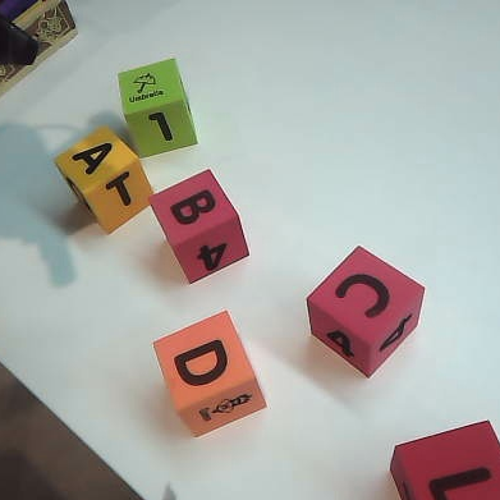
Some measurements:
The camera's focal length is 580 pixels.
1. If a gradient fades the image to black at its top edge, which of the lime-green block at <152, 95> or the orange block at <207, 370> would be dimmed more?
the lime-green block
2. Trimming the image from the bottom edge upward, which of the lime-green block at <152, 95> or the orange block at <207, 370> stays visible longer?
the lime-green block
